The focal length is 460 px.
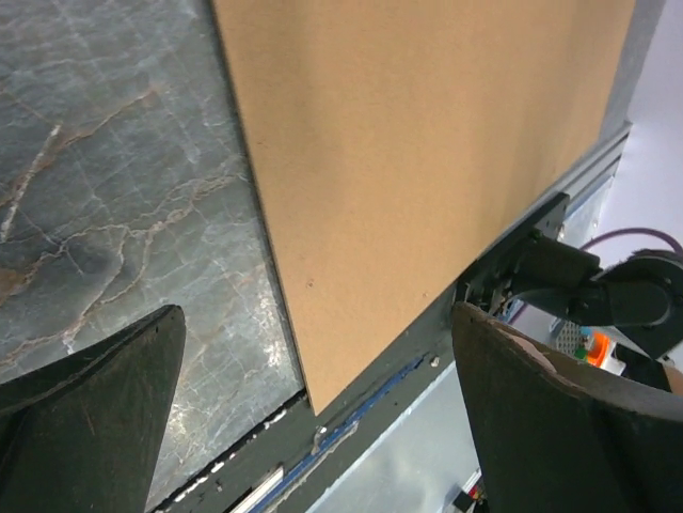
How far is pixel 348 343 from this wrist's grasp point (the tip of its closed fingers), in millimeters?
124

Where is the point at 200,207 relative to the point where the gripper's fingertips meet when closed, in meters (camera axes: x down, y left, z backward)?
(-0.036, 0.041, -0.009)

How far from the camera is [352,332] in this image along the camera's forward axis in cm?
26.8

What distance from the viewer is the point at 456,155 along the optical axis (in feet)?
0.911

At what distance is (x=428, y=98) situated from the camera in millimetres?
232

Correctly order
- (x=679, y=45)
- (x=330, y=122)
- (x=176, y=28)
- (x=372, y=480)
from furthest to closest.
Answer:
(x=679, y=45) > (x=372, y=480) > (x=330, y=122) > (x=176, y=28)

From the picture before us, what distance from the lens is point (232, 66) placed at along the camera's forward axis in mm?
144

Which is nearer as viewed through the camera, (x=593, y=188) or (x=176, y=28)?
(x=176, y=28)

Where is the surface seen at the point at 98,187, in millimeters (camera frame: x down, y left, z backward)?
(-20, 70, -129)

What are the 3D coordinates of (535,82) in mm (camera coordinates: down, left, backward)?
(-118, -132, -320)

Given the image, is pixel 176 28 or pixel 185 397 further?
pixel 185 397

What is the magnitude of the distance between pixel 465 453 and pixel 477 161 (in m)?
0.476

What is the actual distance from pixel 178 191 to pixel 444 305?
0.255m

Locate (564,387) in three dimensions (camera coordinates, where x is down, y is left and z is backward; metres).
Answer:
(0.023, -0.040, -0.083)

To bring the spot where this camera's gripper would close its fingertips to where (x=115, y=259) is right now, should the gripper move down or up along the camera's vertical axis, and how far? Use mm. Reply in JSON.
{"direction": "up", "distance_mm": 18}

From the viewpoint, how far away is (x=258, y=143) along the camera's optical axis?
0.536 ft

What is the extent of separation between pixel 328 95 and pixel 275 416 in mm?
167

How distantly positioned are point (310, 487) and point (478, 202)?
0.747ft

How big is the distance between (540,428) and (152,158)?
0.124 meters

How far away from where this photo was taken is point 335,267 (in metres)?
0.230

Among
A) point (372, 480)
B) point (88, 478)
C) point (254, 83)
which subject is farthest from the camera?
point (372, 480)

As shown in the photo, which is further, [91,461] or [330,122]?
[330,122]

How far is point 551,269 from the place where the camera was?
1.294ft

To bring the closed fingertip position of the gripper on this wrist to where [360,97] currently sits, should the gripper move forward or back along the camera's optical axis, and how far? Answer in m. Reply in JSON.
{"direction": "forward", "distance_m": 0.046}

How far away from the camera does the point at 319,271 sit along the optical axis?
0.221 meters

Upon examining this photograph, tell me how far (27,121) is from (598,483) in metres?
0.140

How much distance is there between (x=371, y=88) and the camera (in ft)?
0.648
